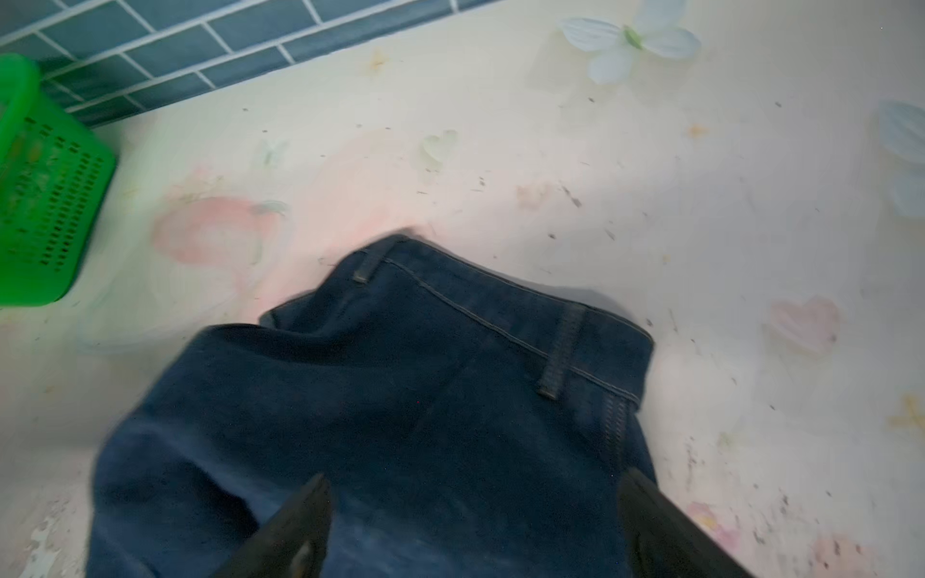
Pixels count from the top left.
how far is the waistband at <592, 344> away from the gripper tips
15 cm

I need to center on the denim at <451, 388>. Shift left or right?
left

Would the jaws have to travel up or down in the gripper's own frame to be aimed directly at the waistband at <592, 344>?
down

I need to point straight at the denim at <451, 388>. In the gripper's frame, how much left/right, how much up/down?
1 cm to the left / 5 cm down

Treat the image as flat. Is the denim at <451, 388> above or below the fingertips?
above

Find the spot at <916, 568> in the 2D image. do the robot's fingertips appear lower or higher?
higher

